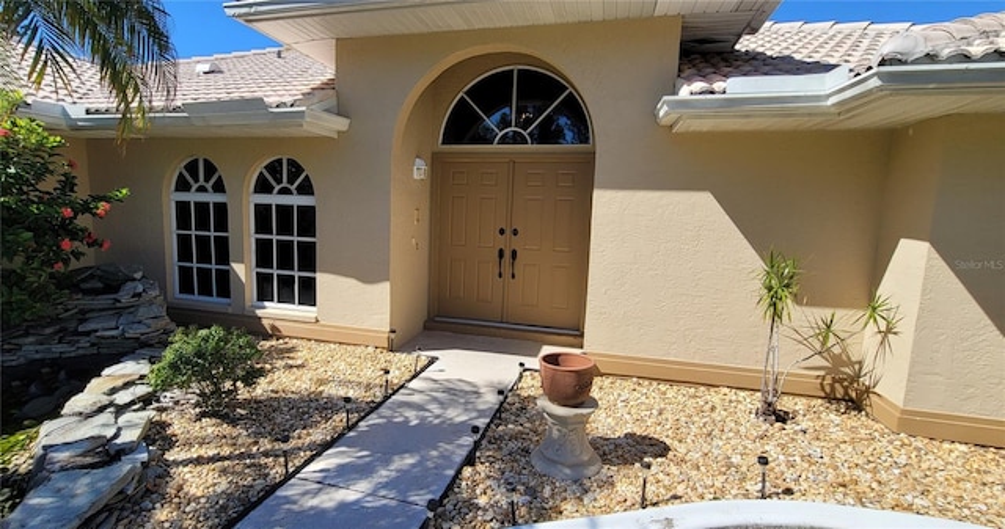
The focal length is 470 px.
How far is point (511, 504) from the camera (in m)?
3.631
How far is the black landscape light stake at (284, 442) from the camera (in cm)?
391.7
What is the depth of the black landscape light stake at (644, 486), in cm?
352.0
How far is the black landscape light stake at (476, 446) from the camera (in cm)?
437.1
